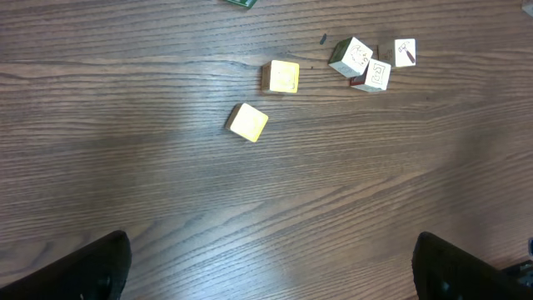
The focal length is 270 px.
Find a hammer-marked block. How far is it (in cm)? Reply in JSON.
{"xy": [280, 71], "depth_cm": 26.7}
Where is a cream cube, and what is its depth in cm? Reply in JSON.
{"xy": [396, 51], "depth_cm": 30.6}
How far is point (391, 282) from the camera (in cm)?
8.2
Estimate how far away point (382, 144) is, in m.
0.35
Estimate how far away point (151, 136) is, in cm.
26.7
